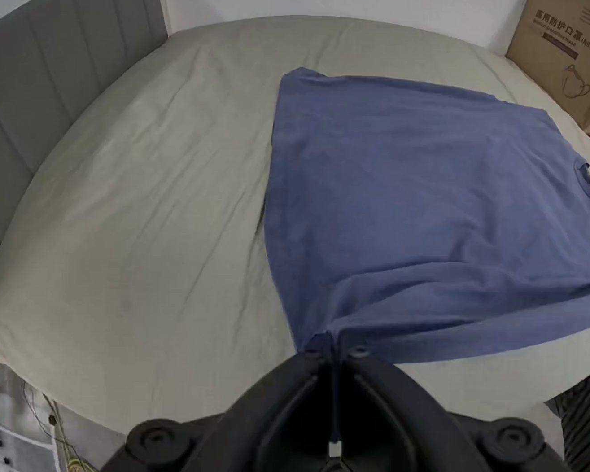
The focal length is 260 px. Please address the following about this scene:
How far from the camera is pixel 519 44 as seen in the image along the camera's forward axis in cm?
59.5

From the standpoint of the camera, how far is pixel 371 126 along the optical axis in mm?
320

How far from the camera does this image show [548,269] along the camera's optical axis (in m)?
0.191

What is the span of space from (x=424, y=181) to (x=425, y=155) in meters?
0.051

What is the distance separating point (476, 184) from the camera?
260 mm

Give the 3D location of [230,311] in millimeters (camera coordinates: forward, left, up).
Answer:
(208, 56, -63)

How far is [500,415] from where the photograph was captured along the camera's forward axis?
0.461 feet

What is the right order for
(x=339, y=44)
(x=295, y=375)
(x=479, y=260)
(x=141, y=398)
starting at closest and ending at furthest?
(x=295, y=375)
(x=141, y=398)
(x=479, y=260)
(x=339, y=44)

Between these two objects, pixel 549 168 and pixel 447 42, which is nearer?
pixel 549 168

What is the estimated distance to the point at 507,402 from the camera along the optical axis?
0.145 m

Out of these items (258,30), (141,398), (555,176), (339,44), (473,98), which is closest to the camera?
(141,398)

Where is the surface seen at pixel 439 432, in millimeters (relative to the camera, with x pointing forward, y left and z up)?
(42, -32, -48)

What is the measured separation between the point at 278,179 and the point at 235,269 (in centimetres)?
10.9

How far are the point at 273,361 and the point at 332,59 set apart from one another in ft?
1.836

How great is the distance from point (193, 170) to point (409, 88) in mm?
396

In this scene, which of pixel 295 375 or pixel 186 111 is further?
pixel 186 111

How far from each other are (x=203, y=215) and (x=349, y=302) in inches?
6.71

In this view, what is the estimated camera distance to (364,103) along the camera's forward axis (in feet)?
1.159

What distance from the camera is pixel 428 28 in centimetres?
71.7

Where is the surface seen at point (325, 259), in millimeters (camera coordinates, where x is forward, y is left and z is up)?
(222, -27, -21)

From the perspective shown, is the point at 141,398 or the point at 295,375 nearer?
the point at 295,375

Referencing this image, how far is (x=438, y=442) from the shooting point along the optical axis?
39mm

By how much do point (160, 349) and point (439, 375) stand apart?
24.1 centimetres
